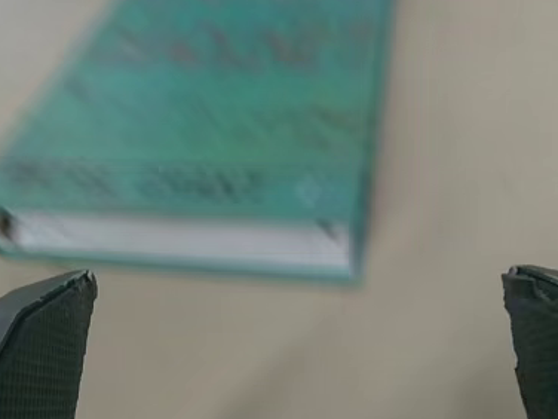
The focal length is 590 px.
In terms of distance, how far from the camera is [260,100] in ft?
0.846

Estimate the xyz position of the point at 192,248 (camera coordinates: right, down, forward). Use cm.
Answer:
(-3.4, 1.6, 22.8)

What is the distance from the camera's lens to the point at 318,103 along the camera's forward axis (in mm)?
250

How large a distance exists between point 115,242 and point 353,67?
130mm

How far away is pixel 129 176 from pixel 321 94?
8.9 cm

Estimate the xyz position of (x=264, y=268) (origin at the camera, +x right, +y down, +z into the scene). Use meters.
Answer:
(-0.006, 0.023, 0.228)

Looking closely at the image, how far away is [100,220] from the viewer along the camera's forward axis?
226 mm

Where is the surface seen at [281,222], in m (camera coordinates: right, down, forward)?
(0.001, 0.005, 0.208)

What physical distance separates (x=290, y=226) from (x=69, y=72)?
0.163 metres

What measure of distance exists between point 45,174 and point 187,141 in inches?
2.44

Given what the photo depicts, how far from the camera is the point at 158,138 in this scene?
0.249 m

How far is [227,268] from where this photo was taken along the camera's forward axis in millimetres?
230

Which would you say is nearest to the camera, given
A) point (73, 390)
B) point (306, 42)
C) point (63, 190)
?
point (73, 390)

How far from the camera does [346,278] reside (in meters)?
0.218

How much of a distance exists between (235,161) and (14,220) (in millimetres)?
96

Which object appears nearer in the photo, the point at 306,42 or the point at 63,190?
the point at 63,190

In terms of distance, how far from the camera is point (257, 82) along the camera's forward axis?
26.7 centimetres

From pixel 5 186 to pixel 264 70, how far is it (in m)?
0.126

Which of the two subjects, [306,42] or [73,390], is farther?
[306,42]

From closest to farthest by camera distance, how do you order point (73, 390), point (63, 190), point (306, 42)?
point (73, 390) → point (63, 190) → point (306, 42)

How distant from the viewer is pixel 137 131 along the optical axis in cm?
25.5

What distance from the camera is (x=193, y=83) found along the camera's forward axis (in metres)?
0.275
